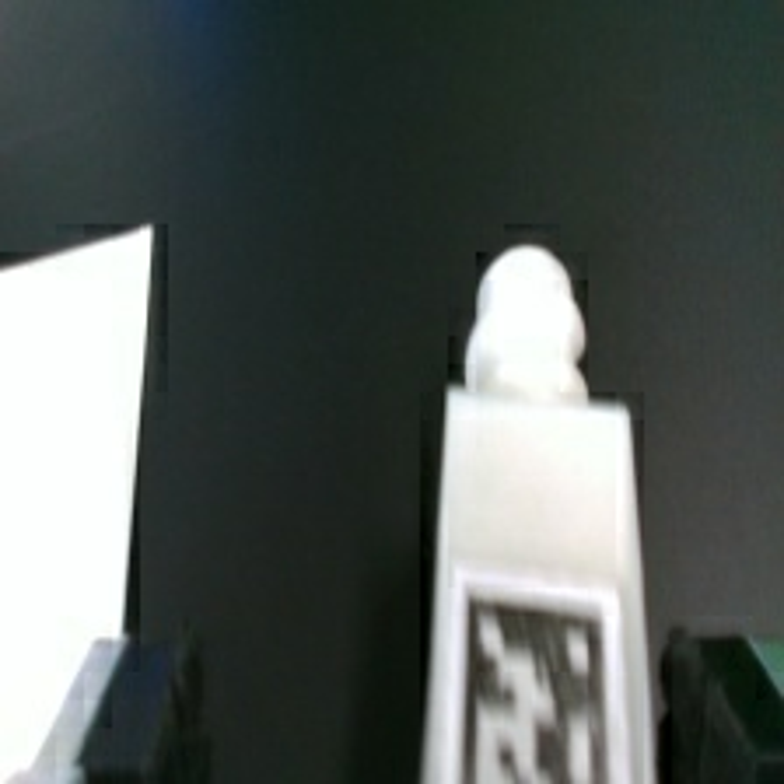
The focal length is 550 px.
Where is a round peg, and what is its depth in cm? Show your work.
Position in the image: (526, 323)
Opposite edges: (474, 323), (582, 323)
Size in the image = 582 - 474 = 108 px
True size ≈ 2.1 cm
Depth = focal length * true size / size in the image = 550 * 2.1 / 108 = 10.7 cm
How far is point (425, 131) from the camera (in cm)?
16.5
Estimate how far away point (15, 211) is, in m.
0.16
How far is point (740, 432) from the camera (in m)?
0.12
